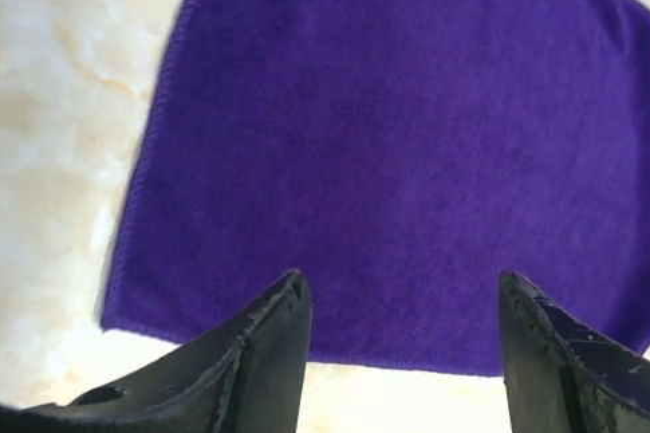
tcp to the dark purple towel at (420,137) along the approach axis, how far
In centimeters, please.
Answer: 16.6 centimeters.
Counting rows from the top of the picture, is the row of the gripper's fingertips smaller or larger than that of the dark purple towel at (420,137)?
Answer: Larger.
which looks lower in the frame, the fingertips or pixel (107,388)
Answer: Pixel (107,388).
